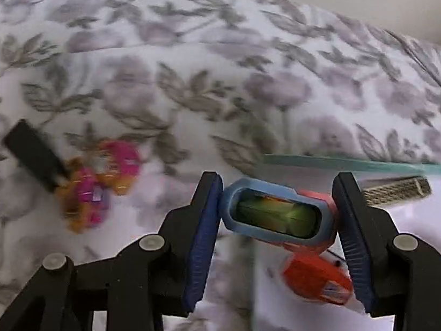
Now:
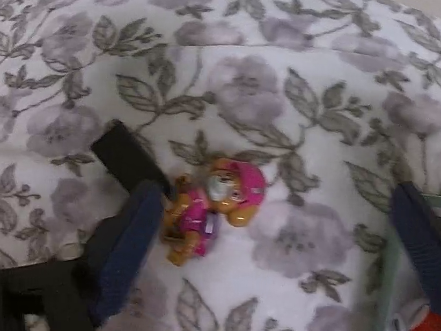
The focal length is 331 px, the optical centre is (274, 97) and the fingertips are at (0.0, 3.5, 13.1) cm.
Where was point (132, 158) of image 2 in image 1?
[37, 151]
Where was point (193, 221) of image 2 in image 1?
[84, 193]
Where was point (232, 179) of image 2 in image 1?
[109, 154]
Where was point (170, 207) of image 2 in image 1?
[66, 184]
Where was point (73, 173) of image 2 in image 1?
out of view
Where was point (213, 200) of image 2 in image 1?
[98, 175]
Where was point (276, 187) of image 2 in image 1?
[152, 162]
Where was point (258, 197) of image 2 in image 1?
[133, 168]
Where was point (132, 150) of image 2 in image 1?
[36, 144]
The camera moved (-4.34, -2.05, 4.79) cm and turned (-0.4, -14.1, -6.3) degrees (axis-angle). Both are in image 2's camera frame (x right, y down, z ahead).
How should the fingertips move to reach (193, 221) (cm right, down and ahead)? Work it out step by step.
In image 1: (84, 193)
Lens distortion: noticeable, but triangulation still works here
Corrected for the turn = (84, 193) rotated by (0.4, 14.1, 6.3) degrees = (173, 166)
Shift in y = 166 - 221 = -55 px
Pixels from centre = 166 - 97 = 69 px
Depth = (focal length * move down - pixels from centre * move ahead) / shift = (331 * (-2.05) - 69 * 4.79) / (-55) = (-678.55 - 330.51) / (-55) = -1009.06 / (-55) = 18.3 cm
Right of the camera: about -4.9 cm
Down from the camera: about 7.4 cm
Offset = (right, down, depth) - fingertips = (-4.9, 7.4, 18.3) - (0.0, 3.5, 13.1) = (-4.9, 3.9, 5.2) cm
Between the fingers? no
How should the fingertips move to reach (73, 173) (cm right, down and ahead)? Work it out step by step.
In image 1: out of view, so can't triangulate
Depth: about 21.6 cm
Right of the camera: about -15.5 cm
Down from the camera: about 5.9 cm
Offset = (right, down, depth) - fingertips = (-15.5, 5.9, 21.6) - (0.0, 3.5, 13.1) = (-15.5, 2.4, 8.5) cm
Between the fingers? no
